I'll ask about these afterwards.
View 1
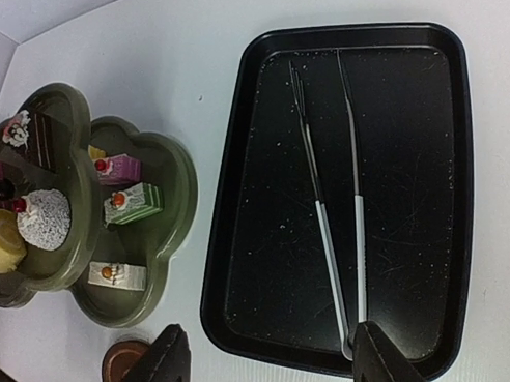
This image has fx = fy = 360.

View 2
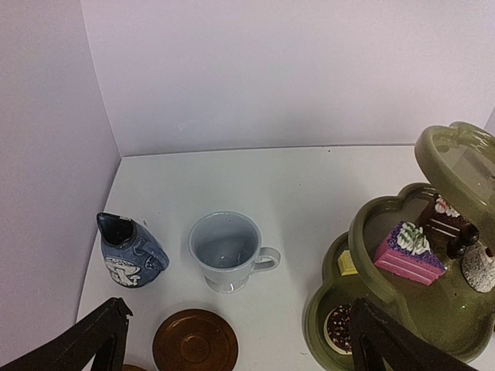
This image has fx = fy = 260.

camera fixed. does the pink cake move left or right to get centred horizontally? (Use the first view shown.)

Right.

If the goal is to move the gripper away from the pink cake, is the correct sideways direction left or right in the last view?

Left.

